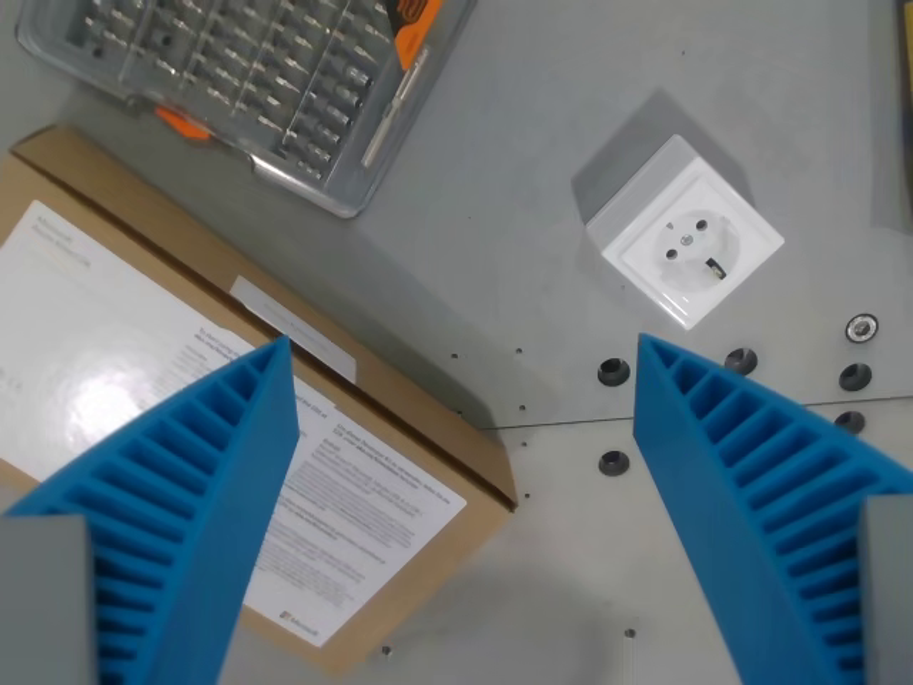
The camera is 43.0 centimetres above the work surface.
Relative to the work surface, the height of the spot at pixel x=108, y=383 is 5.9 centimetres.
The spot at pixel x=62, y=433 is 5.9 centimetres above the work surface.
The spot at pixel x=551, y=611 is 0.0 centimetres above the work surface.
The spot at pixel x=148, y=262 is 5.9 centimetres above the work surface.
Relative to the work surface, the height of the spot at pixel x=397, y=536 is 6.0 centimetres.
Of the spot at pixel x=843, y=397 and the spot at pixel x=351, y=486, the spot at pixel x=351, y=486 is higher.
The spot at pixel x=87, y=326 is 5.9 centimetres above the work surface.
